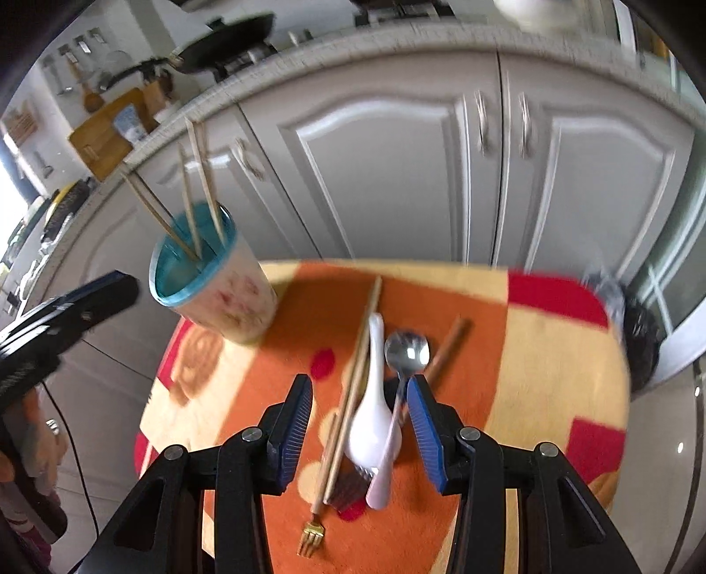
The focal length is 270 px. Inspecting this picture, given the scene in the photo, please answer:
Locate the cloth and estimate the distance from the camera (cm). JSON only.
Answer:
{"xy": [551, 353], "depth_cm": 20.8}

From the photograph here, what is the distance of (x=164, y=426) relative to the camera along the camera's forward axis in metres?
0.28

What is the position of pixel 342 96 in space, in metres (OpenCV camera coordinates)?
(-0.021, -0.345, 0.331)

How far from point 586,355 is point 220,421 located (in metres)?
0.40

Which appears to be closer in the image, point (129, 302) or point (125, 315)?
point (129, 302)

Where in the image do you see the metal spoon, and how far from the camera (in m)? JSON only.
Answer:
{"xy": [406, 347], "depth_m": 0.243}

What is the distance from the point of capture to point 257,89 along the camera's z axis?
314 millimetres

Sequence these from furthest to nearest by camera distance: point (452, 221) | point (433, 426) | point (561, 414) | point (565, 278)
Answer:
1. point (452, 221)
2. point (565, 278)
3. point (561, 414)
4. point (433, 426)

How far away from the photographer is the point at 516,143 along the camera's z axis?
0.32 meters

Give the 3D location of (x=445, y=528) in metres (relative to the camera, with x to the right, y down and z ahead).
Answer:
(0.073, 0.175, 0.161)

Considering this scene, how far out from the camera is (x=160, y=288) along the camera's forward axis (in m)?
0.24

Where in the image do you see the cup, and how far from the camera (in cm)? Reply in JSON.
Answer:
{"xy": [212, 287], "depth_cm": 22.7}

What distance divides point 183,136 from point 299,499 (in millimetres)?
682

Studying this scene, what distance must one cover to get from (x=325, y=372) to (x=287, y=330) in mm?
75

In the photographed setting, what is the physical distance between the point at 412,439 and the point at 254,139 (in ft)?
1.82

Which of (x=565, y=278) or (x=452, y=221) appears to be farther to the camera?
(x=452, y=221)

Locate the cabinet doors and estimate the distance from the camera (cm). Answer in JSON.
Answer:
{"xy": [485, 154], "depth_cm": 36.2}

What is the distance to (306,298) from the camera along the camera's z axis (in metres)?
0.33

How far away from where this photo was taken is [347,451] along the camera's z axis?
0.22 meters

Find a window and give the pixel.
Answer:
[11,176]

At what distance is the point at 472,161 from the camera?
0.38 m

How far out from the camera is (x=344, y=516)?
188mm
